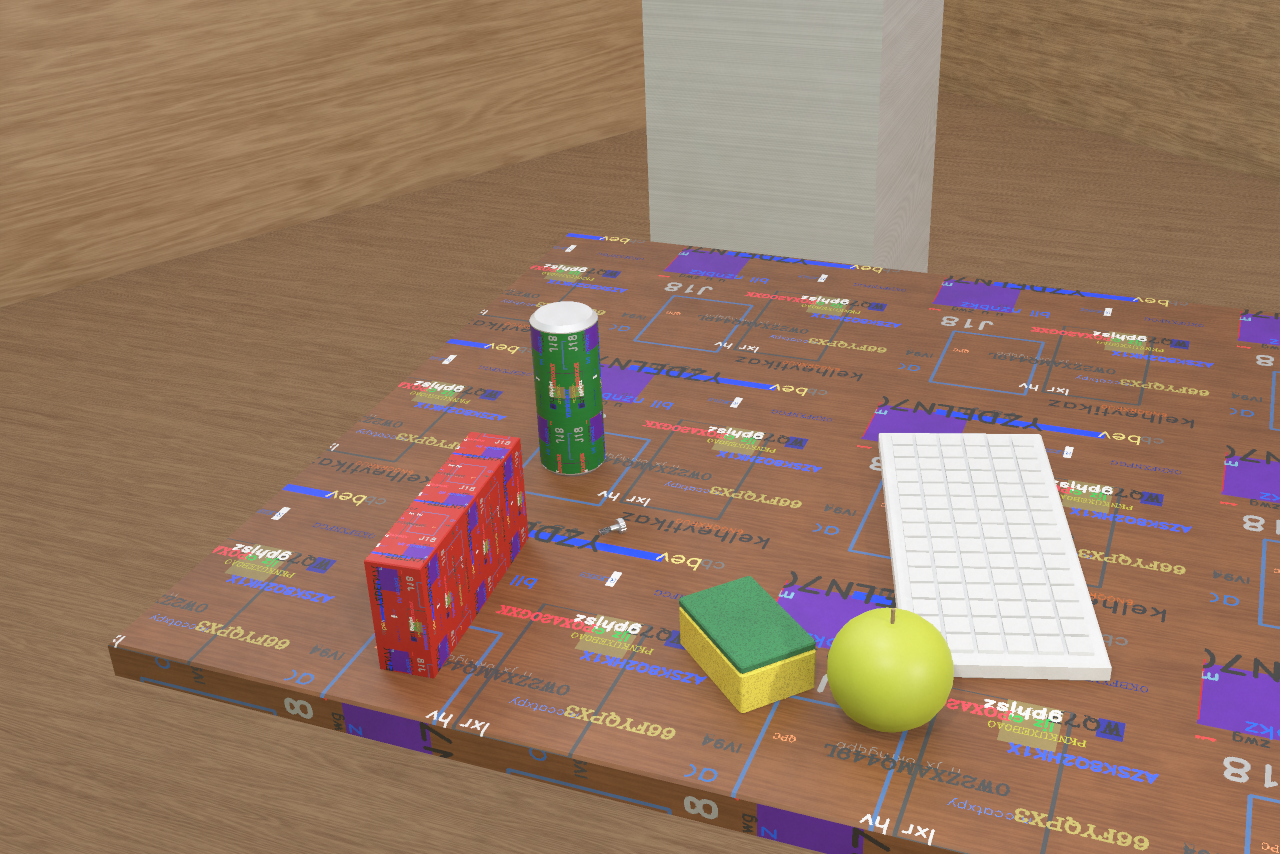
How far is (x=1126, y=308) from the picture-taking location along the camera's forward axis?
1.447 meters

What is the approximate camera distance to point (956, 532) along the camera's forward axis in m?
1.091

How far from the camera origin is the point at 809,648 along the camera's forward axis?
3.103 ft

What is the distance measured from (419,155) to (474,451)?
11.681 feet

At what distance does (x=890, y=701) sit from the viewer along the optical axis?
888 millimetres

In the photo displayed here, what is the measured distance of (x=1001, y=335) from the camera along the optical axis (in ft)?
4.610

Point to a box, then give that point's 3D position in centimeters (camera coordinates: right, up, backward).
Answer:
(447, 554), at (-12.6, -8.4, -98.5)

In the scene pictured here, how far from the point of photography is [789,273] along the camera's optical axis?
61.02 inches

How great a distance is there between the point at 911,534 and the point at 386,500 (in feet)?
1.345

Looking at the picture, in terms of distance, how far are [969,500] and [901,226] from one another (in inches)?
61.75

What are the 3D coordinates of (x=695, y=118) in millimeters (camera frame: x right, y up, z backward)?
(90, 502, -2441)

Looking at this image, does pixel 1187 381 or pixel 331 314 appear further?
pixel 331 314

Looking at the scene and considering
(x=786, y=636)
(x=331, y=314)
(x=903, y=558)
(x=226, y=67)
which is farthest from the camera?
(x=226, y=67)

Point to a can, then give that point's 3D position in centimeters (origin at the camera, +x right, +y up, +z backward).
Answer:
(568, 388), at (-5.5, 3.0, -116.5)

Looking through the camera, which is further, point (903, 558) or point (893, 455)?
point (893, 455)

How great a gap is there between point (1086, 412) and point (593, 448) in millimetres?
422

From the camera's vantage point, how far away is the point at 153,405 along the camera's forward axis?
3371 mm

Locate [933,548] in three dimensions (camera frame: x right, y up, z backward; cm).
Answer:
(20.9, -8.7, -107.0)

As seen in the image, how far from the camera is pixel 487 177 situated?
4616mm
